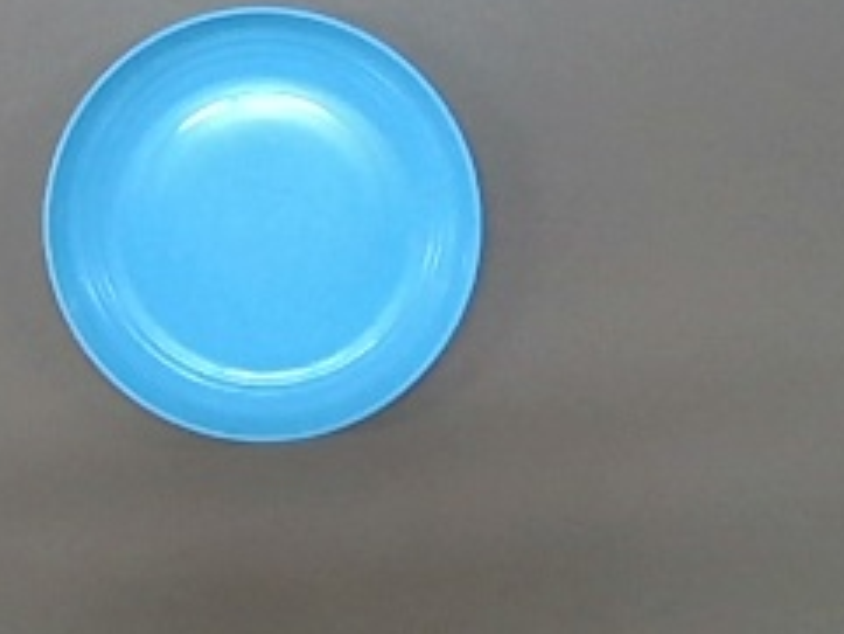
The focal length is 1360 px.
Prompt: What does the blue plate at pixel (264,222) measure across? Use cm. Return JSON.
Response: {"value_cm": 19.7}

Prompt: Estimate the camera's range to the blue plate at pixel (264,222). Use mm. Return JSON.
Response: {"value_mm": 629}

